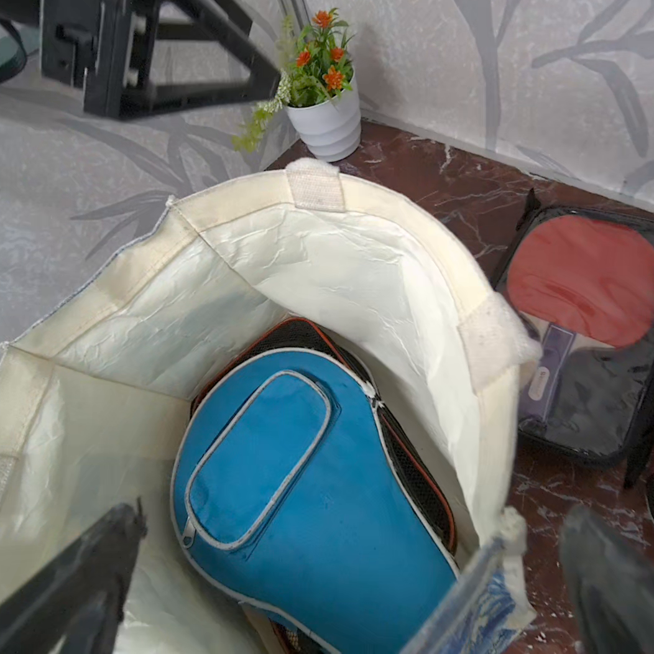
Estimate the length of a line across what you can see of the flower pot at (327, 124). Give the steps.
Physical span ≈ 10.4 cm
Edges: (301, 139), (359, 112)
Apparent span = √((359 - 301)² + (139 - 112)²) = 64 px
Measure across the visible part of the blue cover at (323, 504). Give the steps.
Physical span ≈ 17.7 cm
Edges: (196, 566), (393, 471)
Apparent span = √((393 - 196)² + (566 - 471)²) = 219 px
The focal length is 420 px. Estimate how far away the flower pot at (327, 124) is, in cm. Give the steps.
Distance = focal length × physical span / apparent span = 420 × 10.4 / 64 = 68.2 cm
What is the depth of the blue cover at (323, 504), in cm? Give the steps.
Distance = focal length × physical span / apparent span = 420 × 17.7 / 219 = 33.9 cm
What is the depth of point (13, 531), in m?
0.269
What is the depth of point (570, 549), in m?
0.091
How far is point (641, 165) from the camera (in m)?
0.518
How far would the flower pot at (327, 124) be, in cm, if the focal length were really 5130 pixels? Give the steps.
Distance = focal length × physical span / apparent span = 5130 × 10.4 / 64 = 833.6 cm
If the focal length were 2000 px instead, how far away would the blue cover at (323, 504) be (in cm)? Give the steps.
Distance = focal length × physical span / apparent span = 2000 × 17.7 / 219 = 161.6 cm
